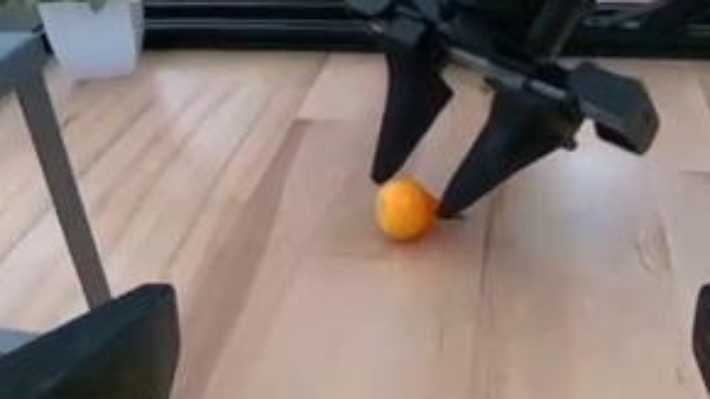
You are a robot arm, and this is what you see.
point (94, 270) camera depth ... 33.3cm.
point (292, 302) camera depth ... 39.0cm.
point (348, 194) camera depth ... 47.0cm.
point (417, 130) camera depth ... 44.0cm.
